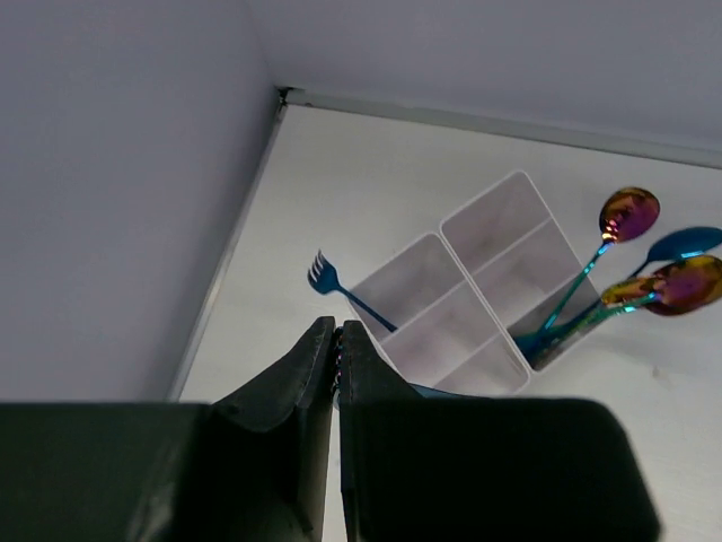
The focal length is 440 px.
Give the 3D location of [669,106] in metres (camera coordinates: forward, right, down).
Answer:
(0.488, 0.351, -0.191)

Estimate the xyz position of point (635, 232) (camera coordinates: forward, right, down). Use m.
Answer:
(0.348, 0.223, -0.036)

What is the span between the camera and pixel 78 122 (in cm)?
33.8

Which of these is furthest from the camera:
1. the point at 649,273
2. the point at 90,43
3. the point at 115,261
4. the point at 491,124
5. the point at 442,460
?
the point at 491,124

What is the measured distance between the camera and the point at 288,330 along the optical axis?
19.36 inches

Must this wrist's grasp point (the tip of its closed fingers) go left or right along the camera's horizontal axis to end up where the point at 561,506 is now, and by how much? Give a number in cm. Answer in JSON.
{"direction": "right", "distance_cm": 1.9}

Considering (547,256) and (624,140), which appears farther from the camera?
(624,140)

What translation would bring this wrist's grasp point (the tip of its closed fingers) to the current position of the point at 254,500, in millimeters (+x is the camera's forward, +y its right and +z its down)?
(-92, -8, 12)

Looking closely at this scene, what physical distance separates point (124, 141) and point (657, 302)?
0.47 m

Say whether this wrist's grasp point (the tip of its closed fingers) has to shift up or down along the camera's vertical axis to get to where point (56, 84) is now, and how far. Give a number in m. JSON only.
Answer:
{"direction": "up", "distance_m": 0.157}

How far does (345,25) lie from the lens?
19.77 inches

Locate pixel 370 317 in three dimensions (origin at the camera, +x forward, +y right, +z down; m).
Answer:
(0.397, 0.013, 0.036)

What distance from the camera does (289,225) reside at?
0.54 m

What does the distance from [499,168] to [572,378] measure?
0.26 metres

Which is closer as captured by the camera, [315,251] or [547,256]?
[547,256]

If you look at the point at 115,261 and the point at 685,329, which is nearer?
the point at 115,261

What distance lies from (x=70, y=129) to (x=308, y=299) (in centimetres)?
27.3

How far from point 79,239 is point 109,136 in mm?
92

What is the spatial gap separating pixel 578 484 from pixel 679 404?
0.51 meters

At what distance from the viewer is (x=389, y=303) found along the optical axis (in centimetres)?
43.3

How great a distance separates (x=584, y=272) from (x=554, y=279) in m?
0.03

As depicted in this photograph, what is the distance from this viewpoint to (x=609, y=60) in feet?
1.49

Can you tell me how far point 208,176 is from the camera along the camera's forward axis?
20.71 inches

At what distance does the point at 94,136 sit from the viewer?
355 millimetres

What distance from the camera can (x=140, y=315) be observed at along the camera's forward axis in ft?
1.50

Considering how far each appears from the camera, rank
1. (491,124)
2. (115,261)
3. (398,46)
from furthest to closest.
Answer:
(491,124) → (398,46) → (115,261)

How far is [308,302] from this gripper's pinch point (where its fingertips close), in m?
0.35
